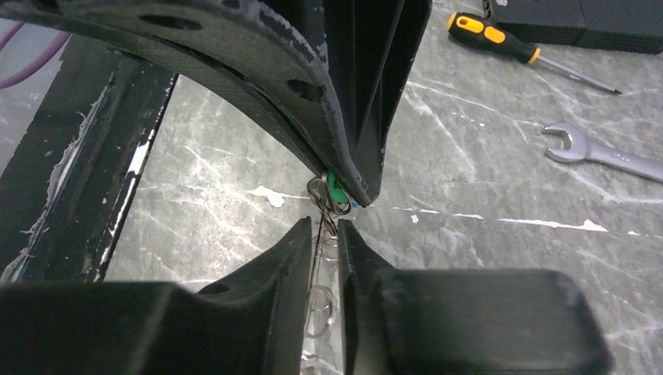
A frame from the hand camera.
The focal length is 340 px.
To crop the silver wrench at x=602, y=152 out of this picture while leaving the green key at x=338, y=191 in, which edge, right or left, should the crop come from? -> right
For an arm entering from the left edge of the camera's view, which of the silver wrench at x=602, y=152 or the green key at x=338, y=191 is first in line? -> the green key
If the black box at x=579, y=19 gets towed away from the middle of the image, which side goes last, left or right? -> left
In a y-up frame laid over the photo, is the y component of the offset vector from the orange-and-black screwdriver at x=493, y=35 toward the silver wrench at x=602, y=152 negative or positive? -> negative
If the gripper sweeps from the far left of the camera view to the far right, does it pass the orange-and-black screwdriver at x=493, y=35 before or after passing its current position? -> after
